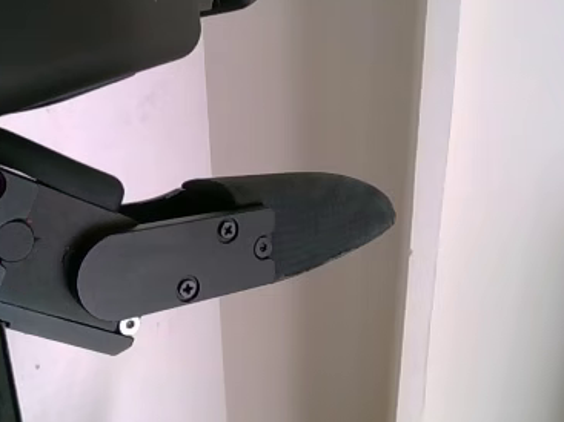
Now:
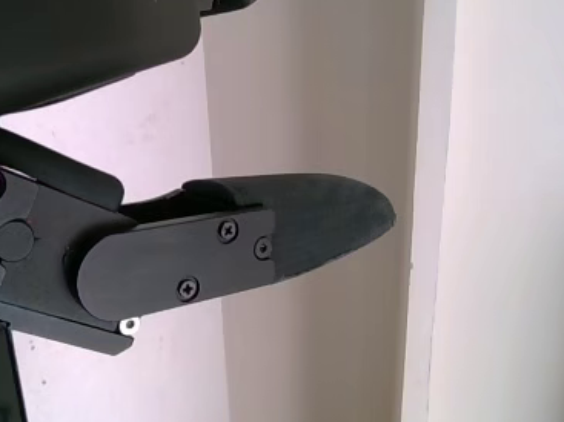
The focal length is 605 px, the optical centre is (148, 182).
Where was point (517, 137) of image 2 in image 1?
[518, 123]
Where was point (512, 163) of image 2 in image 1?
[513, 150]
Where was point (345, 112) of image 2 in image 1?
[343, 97]
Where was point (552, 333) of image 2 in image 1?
[550, 323]
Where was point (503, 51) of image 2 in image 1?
[506, 35]
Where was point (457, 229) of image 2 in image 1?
[456, 217]
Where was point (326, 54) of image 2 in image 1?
[325, 37]
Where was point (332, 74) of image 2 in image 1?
[331, 58]
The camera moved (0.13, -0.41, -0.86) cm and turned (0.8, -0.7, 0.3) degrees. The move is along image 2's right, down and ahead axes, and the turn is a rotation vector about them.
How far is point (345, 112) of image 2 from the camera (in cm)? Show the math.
Match in image 1: (343, 97)
Lens distortion: small
Corrected for the turn = (343, 97) rotated by (-0.8, 0.7, -0.3) degrees = (350, 104)
Disparity in y = 104 - 112 = -8 px, too small to triangulate
Depth by eye ≈ 40.3 cm
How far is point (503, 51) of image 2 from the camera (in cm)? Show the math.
Match in image 1: (506, 35)
Lens distortion: small
Corrected for the turn = (506, 35) rotated by (-0.8, 0.7, -0.3) degrees = (514, 41)
Disparity in x = 514 - 503 = 11 px
Pixels from centre = 514 - 148 = 366 px
Depth = (focal length · move right - pixels from centre · move ahead) / disparity = (605 · 0.13 - 366 · (-0.86)) / 11 = (78.65 - (-314.76)) / 11 = 393.41 / 11 = 35.8 cm
